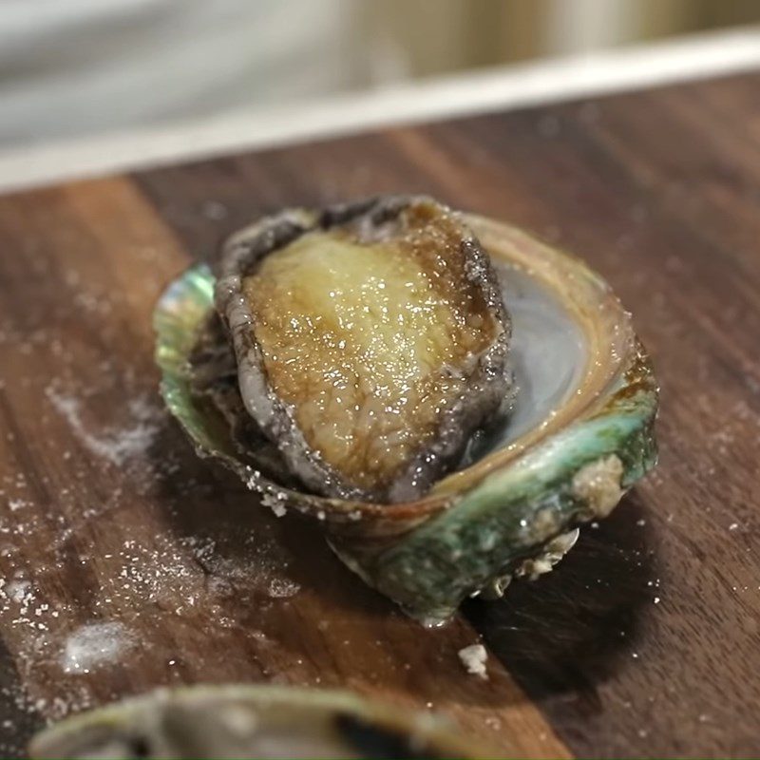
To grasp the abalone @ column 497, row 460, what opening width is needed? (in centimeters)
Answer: 6.9cm.
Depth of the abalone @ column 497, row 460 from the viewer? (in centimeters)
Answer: 30.4cm.
